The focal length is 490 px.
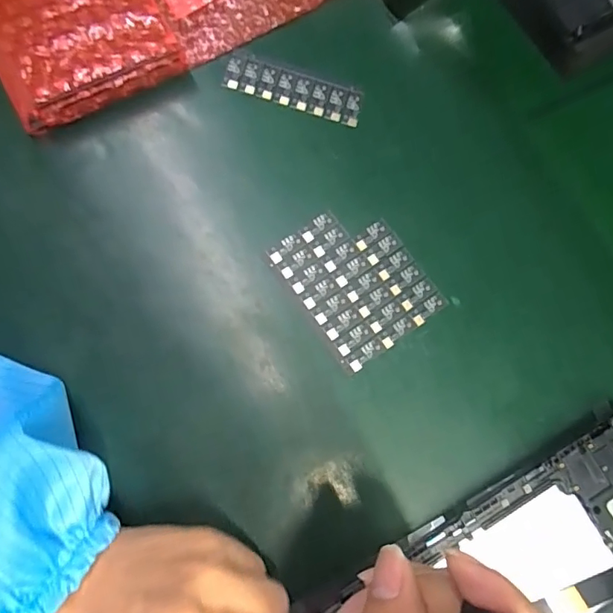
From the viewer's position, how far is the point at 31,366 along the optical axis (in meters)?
0.278

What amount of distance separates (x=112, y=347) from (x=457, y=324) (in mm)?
209

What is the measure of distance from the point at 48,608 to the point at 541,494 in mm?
252

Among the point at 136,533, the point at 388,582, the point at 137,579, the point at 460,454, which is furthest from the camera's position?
the point at 460,454

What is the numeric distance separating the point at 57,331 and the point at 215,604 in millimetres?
175

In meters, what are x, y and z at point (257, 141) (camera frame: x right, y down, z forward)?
(-0.032, -0.107, 0.330)

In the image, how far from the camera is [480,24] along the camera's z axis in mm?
346

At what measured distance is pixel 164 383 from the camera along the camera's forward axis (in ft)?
0.945

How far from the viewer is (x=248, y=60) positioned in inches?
13.58

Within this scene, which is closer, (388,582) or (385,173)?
(388,582)

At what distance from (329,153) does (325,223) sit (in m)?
0.052

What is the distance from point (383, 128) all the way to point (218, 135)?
10.9 cm

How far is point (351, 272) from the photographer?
0.312 m

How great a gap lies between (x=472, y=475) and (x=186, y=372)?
7.12 inches

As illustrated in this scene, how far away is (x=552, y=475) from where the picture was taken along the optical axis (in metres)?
0.272

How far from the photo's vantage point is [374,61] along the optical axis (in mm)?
347

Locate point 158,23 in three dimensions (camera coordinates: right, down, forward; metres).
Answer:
(-0.092, -0.175, 0.321)

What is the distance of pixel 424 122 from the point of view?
0.338m

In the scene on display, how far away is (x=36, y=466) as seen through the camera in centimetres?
21.4

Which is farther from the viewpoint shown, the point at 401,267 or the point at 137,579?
the point at 401,267

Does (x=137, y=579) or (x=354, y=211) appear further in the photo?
(x=354, y=211)

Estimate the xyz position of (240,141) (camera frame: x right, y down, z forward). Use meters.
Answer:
(-0.043, -0.107, 0.330)

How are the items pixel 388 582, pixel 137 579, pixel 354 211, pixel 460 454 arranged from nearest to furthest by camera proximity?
pixel 388 582, pixel 137 579, pixel 460 454, pixel 354 211
